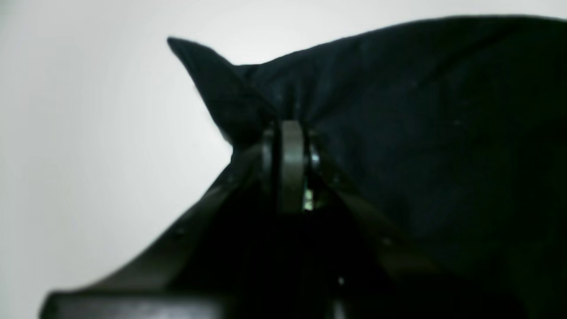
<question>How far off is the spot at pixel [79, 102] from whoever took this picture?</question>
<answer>20.9 centimeters</answer>
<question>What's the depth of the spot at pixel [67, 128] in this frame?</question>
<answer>20.7 centimeters</answer>
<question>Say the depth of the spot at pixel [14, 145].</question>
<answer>20.6 centimeters</answer>
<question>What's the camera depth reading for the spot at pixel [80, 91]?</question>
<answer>21.0 centimeters</answer>
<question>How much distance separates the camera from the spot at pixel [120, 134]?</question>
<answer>20.4 centimeters</answer>
